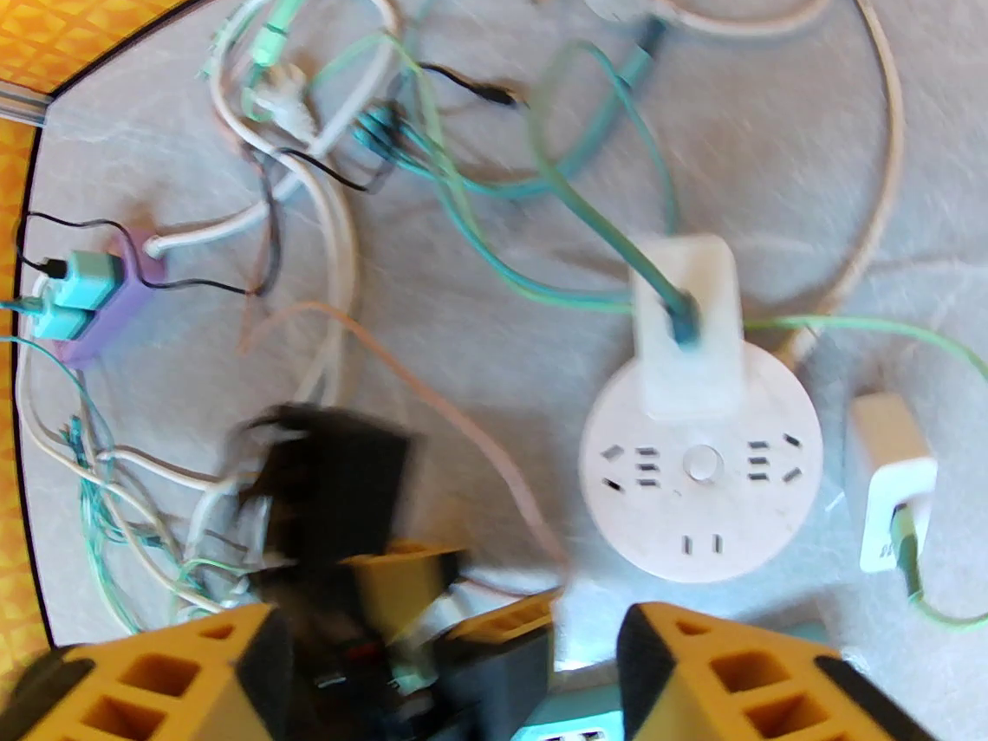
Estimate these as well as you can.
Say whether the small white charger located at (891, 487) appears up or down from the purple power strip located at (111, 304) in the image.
down
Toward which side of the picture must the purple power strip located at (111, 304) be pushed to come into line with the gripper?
right
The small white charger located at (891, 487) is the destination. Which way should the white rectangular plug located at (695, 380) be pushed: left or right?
right
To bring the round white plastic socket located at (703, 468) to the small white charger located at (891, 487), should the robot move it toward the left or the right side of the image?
right
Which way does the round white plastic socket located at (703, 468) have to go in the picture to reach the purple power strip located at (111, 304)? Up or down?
up
